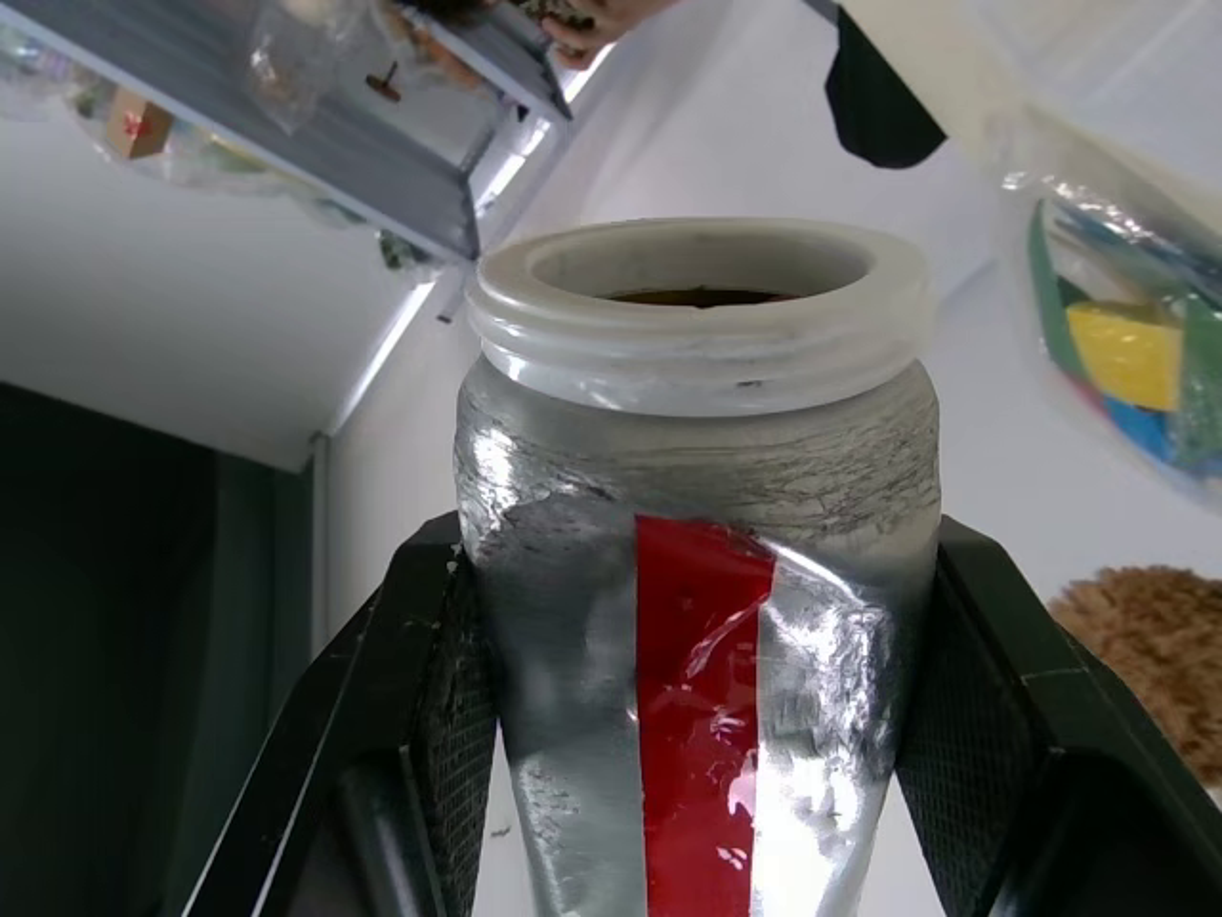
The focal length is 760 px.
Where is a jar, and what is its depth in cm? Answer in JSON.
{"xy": [770, 419], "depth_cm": 6.0}
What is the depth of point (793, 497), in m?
0.061
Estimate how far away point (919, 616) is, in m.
0.072
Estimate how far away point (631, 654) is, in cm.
6.9
